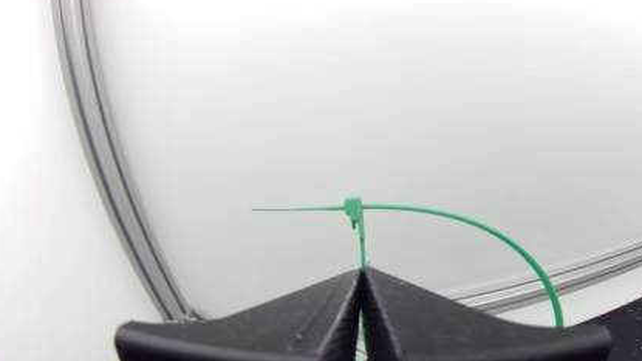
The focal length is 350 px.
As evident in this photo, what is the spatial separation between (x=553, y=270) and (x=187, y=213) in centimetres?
63.7

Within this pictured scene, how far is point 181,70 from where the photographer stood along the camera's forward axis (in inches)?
15.88

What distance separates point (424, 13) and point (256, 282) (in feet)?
1.523

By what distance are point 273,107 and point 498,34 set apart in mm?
298

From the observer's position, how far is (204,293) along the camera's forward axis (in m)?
0.563

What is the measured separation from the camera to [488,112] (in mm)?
417

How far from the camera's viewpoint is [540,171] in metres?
0.453

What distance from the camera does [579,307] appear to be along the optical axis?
47.6cm

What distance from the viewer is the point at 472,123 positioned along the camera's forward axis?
424 mm

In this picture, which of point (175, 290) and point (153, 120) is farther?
point (175, 290)

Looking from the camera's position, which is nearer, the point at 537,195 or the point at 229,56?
the point at 229,56

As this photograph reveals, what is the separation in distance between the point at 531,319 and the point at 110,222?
0.694 m

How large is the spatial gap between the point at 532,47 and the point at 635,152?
306 mm

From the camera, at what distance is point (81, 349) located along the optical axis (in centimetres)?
32.4

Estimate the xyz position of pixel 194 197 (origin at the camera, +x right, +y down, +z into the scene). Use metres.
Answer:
(-0.183, 0.024, 0.482)

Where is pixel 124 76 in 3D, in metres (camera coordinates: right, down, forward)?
(-0.268, -0.137, 0.406)

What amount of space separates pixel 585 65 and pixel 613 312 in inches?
16.76

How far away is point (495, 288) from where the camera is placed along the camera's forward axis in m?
0.537

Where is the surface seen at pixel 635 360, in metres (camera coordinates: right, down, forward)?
(0.480, 0.288, 0.326)

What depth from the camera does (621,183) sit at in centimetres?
45.8

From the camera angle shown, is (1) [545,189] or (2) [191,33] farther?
(1) [545,189]
